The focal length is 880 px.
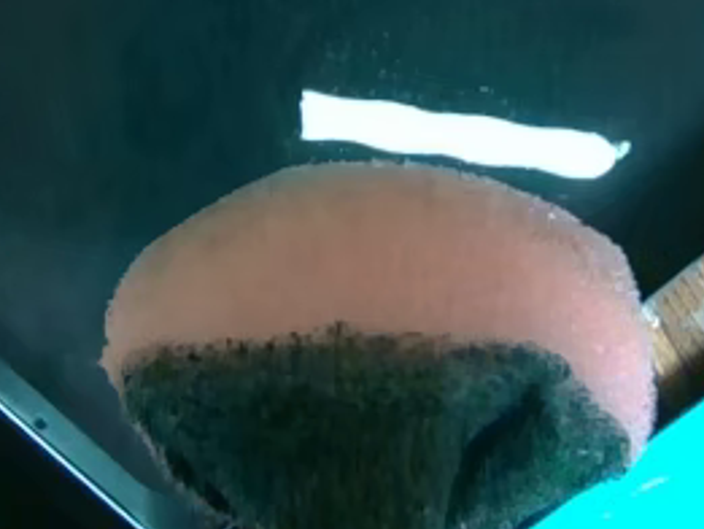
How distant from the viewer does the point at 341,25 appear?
24.5 cm

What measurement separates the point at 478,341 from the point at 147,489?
0.762 ft

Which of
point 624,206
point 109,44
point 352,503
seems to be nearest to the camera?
point 352,503

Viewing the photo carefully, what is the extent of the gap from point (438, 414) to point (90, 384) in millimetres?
216

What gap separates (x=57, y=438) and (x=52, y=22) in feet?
0.413

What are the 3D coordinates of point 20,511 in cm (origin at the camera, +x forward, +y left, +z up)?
(25.9, 9.6, -7.1)

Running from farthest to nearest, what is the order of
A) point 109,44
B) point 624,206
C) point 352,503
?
point 624,206 → point 109,44 → point 352,503

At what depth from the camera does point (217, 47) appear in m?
0.242

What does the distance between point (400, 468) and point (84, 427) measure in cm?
22.2

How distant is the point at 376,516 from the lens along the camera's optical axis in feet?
0.234

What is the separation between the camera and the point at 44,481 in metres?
0.272

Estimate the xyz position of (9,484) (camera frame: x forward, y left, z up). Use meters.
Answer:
(0.261, 0.100, -0.064)

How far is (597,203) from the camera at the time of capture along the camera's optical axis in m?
0.274

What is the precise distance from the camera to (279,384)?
0.242ft

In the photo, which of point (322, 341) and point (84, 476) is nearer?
point (322, 341)

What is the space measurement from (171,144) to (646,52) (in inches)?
5.65

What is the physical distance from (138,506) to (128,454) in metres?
0.019

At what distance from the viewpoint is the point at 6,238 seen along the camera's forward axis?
0.252 meters

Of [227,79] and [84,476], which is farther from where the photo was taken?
[84,476]

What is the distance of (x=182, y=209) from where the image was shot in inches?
10.07

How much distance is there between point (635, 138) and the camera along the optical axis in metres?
0.268

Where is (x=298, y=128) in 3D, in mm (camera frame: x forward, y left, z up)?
(253, 16, 40)

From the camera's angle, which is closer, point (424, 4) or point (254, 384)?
point (254, 384)
